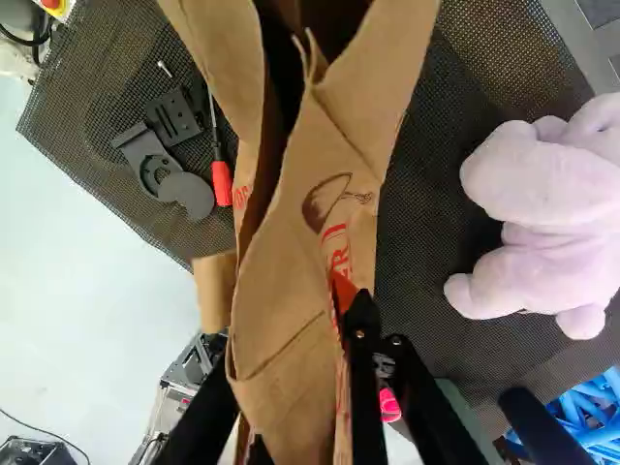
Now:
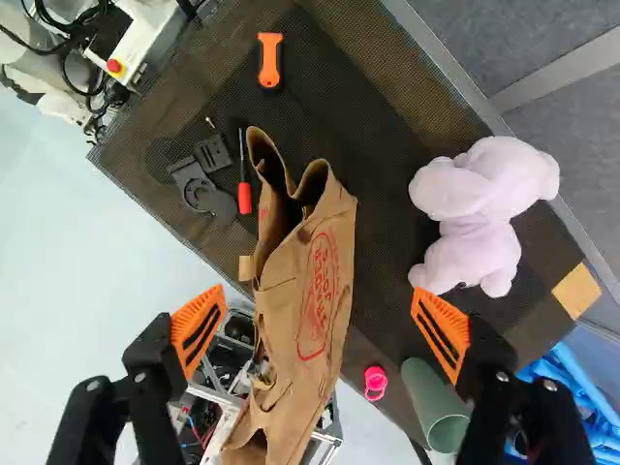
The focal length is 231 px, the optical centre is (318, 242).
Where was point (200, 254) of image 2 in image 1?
[175, 257]
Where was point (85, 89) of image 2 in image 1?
[29, 37]
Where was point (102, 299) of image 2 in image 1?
[102, 278]
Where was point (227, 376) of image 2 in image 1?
hidden
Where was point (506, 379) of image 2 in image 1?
on the gripper
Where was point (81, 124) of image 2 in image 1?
[33, 83]
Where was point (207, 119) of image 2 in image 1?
[161, 64]
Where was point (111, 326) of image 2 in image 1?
[115, 304]
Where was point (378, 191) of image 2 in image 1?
[412, 172]
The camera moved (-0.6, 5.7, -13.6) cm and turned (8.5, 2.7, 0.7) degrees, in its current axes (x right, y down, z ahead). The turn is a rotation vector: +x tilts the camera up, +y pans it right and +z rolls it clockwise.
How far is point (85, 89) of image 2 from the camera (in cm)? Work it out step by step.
Match in image 1: (29, 37)
Lens distortion: too large to triangulate
Depth by eye ≈ 59.8 cm
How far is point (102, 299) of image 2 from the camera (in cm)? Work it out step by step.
Match in image 1: (102, 278)
Lens distortion: small
Without the rotation = (102, 278) rotated by (-8.5, -2.7, -0.7) degrees = (73, 320)
Parallax in x = 73 − 102 = -29 px
Pixels from centre = 73 − 318 = -245 px
Depth = (focal length × move right − pixels from centre × move ahead) ÷ parallax = (231 × (-0.6) − (-245) × (-13.6)) ÷ (-29) = (-138.6 − 3332) ÷ (-29) = -3470.6 ÷ (-29) = 119.7 cm
